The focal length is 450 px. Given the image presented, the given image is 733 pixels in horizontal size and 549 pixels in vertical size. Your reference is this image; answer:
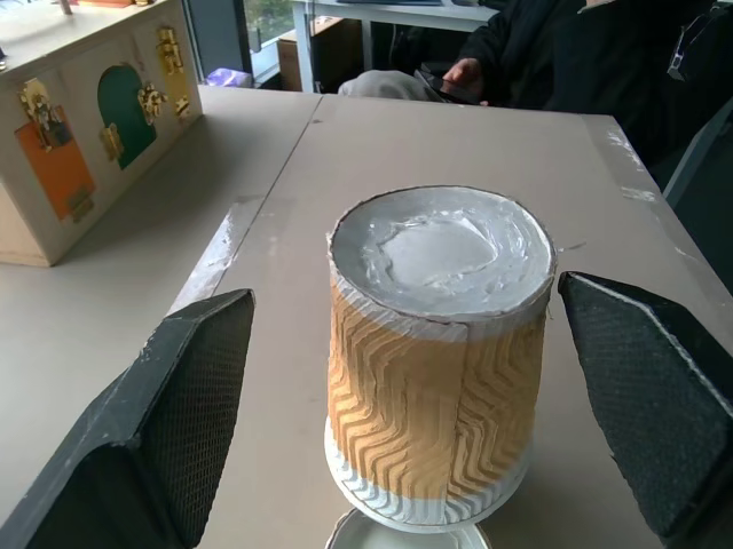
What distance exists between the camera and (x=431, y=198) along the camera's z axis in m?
0.12

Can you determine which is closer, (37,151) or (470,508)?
(470,508)

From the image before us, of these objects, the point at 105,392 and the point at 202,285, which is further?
the point at 202,285

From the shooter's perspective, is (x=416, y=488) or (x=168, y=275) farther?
(x=168, y=275)

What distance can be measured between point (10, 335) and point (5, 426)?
0.07 metres

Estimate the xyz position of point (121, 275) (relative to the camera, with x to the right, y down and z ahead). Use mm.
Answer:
(-185, -1, 338)

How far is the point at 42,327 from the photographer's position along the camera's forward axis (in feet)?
0.98

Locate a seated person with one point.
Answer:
(550, 57)

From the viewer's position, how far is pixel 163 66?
456 mm

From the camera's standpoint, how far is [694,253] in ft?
1.25

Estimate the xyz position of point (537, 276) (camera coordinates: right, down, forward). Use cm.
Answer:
(3.5, 0.0, 9.3)

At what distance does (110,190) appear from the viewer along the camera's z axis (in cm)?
39.4

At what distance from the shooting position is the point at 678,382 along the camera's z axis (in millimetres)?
64

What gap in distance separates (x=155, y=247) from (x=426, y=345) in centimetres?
32.7

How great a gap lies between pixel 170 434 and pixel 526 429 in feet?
0.31

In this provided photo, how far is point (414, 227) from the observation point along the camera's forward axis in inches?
4.47

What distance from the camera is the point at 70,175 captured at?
0.35m

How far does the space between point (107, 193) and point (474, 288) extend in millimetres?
393
